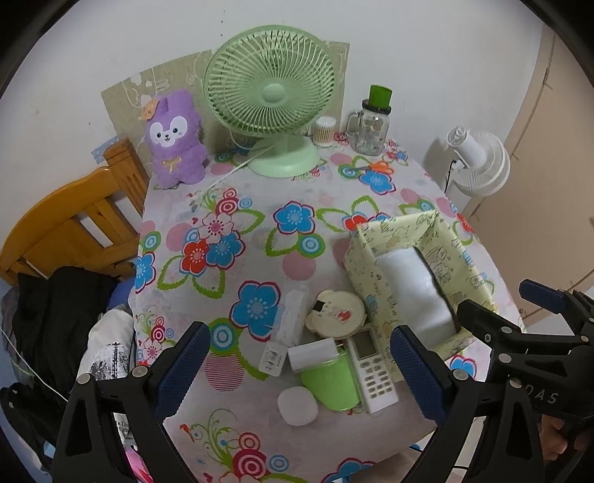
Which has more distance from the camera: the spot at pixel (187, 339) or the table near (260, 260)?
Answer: The table near (260, 260)
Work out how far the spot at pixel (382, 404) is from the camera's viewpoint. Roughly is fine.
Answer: 0.23 meters
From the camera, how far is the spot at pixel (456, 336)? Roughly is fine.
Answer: 0.25 meters
